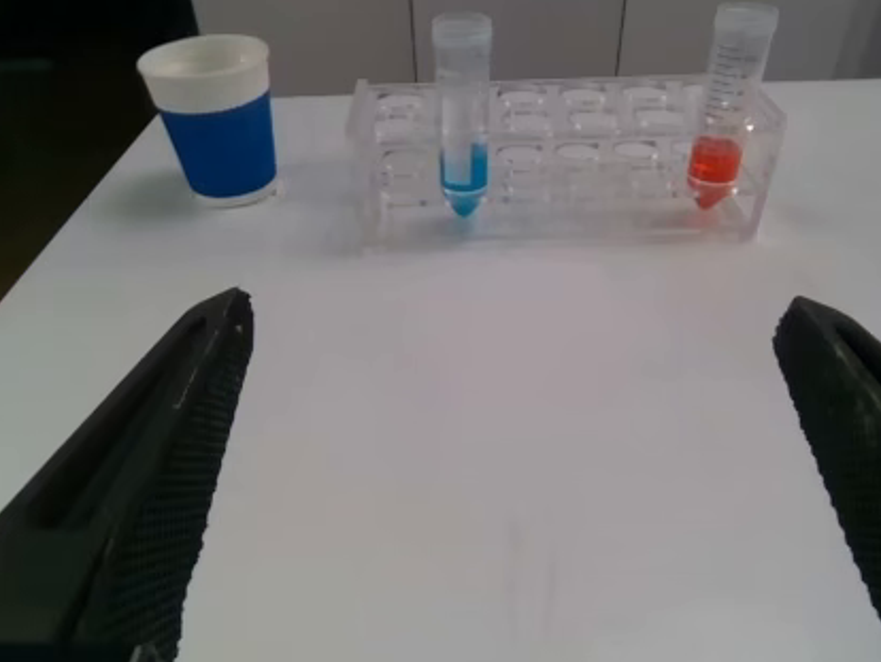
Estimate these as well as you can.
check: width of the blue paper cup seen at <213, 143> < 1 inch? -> nope
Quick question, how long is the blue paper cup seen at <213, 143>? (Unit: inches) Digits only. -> 4.3
